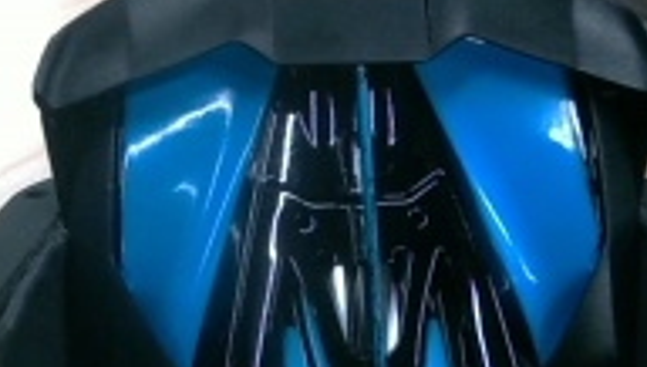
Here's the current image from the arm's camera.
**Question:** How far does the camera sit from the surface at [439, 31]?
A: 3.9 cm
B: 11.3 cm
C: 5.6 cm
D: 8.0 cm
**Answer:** D

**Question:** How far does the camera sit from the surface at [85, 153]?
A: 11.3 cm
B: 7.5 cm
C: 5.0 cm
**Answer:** B

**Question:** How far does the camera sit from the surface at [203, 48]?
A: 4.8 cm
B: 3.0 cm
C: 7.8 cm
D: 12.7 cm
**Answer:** C

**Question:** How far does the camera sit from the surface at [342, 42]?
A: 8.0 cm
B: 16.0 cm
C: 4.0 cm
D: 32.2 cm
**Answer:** A

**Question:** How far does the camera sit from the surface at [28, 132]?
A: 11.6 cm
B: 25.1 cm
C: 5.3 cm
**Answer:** B

